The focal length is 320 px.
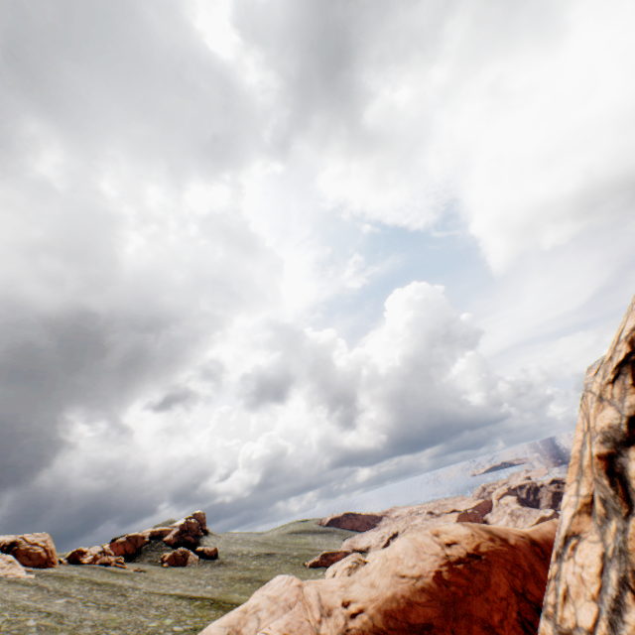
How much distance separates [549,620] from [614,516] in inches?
132

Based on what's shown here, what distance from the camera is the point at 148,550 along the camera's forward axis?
79.1 metres

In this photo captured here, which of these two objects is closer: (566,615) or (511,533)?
(566,615)

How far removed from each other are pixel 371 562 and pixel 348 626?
10.4ft

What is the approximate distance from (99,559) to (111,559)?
7.35 ft

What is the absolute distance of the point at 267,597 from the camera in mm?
15602

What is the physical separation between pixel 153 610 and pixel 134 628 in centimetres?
788

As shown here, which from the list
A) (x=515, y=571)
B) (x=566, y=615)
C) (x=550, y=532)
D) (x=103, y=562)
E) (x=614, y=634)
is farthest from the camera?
(x=103, y=562)

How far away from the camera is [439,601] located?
12.4 m

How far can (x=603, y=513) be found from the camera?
7.65m

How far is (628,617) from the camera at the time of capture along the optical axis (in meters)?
6.19

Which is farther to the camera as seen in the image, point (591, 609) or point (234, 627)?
point (234, 627)

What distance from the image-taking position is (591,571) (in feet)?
24.8

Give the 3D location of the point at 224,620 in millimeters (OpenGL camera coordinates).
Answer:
(-4289, -14015, -14680)

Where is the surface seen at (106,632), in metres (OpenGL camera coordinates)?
(-23.84, -35.63, -35.91)

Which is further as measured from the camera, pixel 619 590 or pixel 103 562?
pixel 103 562

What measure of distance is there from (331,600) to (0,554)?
66623 mm

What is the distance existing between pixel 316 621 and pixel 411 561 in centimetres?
490

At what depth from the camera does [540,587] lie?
12.6 metres

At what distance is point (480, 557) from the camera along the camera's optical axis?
43.8ft

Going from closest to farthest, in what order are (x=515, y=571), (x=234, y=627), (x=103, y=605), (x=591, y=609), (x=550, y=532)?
1. (x=591, y=609)
2. (x=515, y=571)
3. (x=234, y=627)
4. (x=550, y=532)
5. (x=103, y=605)

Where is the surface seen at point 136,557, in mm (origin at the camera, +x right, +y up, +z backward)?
(-43736, -57875, -76688)

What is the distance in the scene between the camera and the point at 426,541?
15008mm
